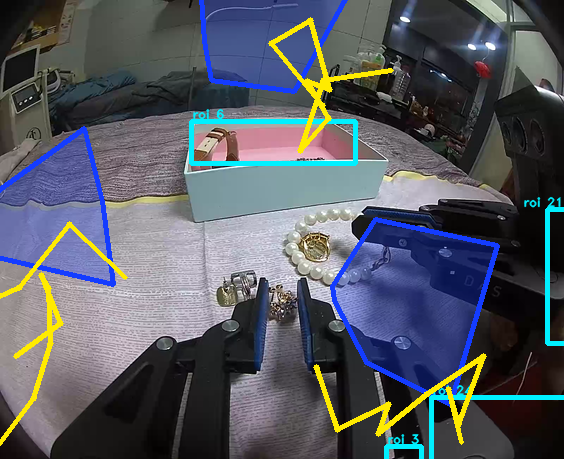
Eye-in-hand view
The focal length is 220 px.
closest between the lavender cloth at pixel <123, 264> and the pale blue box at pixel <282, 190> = The lavender cloth
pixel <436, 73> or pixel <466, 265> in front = Pixel <466, 265>
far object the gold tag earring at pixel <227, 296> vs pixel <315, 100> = Pixel <315, 100>
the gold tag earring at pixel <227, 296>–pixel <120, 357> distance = 82 mm
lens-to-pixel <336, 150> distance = 295 mm
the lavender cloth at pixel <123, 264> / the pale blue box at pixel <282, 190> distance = 146 mm
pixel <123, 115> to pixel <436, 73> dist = 5119 mm
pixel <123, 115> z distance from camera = 787 mm
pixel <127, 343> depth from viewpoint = 91 mm
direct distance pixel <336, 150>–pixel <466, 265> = 262 mm
